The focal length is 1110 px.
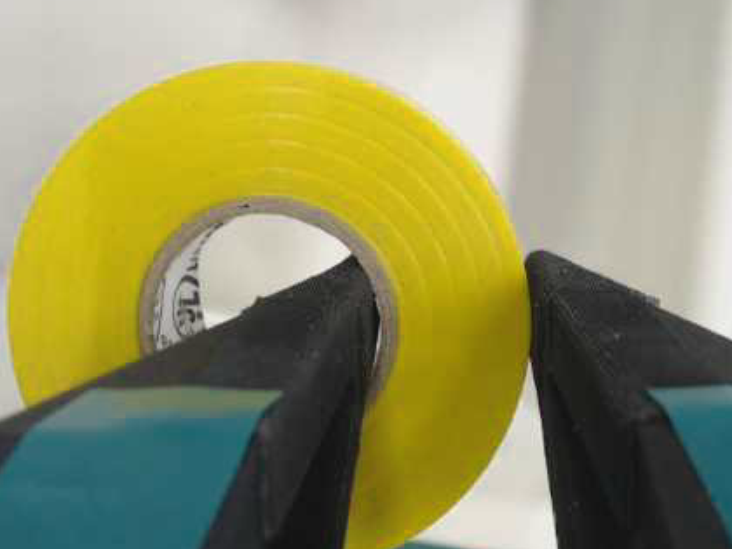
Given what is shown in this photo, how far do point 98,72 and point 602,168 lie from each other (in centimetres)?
10.0

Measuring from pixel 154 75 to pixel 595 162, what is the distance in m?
0.088

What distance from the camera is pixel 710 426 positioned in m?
0.082

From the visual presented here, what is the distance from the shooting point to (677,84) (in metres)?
0.188

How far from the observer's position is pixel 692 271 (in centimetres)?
17.9

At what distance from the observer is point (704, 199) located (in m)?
0.177

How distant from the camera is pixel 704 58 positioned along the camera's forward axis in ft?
0.589

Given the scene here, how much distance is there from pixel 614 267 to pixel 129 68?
10.1 cm

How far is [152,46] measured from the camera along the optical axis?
218 millimetres

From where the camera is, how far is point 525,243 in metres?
0.219

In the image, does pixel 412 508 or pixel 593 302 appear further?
pixel 412 508

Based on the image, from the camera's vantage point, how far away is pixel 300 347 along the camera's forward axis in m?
0.106

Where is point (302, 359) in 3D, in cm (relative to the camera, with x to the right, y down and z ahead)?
(-0.6, 0.8, 10.2)

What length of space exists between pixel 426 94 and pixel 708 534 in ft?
0.504

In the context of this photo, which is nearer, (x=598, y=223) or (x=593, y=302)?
(x=593, y=302)

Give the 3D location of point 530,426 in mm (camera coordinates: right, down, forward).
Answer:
(32, 29, 214)

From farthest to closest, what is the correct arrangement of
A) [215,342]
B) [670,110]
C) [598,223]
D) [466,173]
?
1. [598,223]
2. [670,110]
3. [466,173]
4. [215,342]

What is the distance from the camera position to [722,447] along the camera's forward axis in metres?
0.079

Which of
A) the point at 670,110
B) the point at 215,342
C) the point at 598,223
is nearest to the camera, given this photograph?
the point at 215,342

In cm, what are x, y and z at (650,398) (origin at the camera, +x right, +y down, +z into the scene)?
(2.3, 1.0, 8.8)

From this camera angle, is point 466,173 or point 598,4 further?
point 598,4

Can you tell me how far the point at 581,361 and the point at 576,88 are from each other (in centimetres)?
11.9

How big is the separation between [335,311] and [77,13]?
4.92 inches
